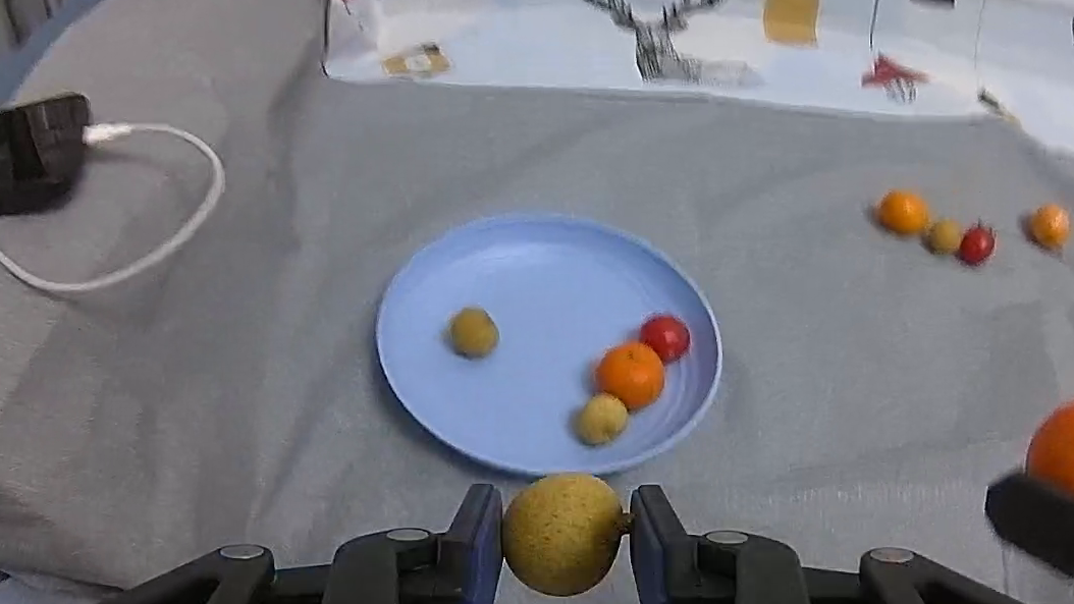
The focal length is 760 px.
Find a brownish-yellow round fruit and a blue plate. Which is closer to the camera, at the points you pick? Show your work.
Brownish-yellow round fruit: at (567, 523), depth ≈ 12.9 cm
Blue plate: at (567, 288), depth ≈ 47.3 cm
Comparison: 12.9 < 47.3
Closer to the camera: brownish-yellow round fruit
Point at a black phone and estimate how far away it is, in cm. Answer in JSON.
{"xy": [17, 160], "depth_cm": 27.0}
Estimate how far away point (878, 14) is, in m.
0.728
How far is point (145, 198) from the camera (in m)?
0.312
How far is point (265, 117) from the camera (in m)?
0.432
